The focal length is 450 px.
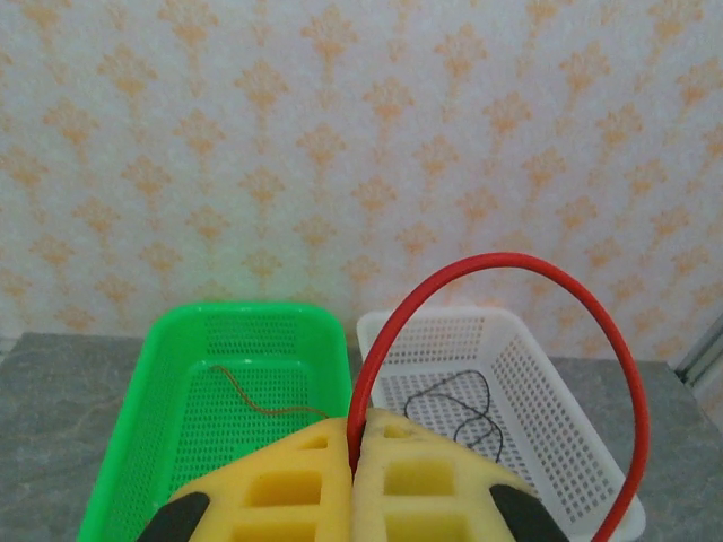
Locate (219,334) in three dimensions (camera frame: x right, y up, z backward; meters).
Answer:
(-0.204, -0.094, -0.665)

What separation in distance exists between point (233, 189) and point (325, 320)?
227mm

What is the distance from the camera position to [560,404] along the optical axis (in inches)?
23.02

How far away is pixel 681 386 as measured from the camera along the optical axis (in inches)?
30.14

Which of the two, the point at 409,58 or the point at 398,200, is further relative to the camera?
the point at 398,200

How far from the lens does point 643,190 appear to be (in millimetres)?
593

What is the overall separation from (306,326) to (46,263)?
37.5cm

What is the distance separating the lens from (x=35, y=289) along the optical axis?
644 mm

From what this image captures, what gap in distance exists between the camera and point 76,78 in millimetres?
473

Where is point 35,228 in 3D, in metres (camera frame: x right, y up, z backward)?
(-0.424, 0.058, -0.583)

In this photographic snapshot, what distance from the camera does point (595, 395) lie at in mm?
726

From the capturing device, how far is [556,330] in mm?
753

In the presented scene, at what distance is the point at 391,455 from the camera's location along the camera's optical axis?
0.236 ft

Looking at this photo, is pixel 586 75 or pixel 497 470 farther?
pixel 586 75

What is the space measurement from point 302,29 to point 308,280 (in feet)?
1.09

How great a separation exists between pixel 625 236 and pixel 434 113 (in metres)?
0.35

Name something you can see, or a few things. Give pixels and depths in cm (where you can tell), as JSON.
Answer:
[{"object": "red cable", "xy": [508, 262]}, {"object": "thin reddish wire", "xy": [268, 411]}, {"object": "green basket", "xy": [124, 429], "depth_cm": 48.0}]

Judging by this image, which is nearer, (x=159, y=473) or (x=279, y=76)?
(x=279, y=76)
